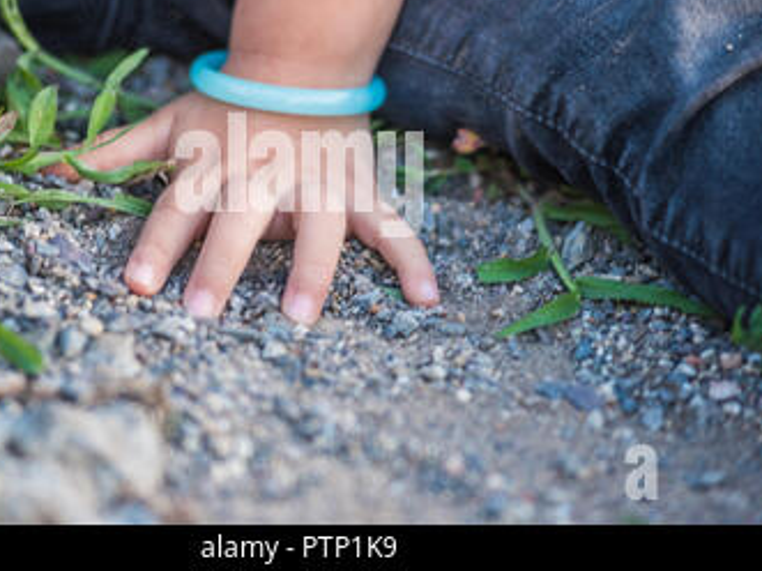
The camera sees the green leaf near column 641, row 295 at a depth of 412 millimetres.
The depth of the teal bangle near column 279, row 93 is 436 millimetres.
As far as I can tell, the spot at pixel column 325, row 219 is 420 millimetres from the camera.
From where the picture was taken, the spot at pixel column 694, row 362 is about 393 millimetres away.
The 3D distance between the green leaf near column 641, row 295 and the teal bangle near column 279, row 93 comes to 115 millimetres.
The range from the camera to the spot at pixel column 307, row 401 is 367 millimetres.
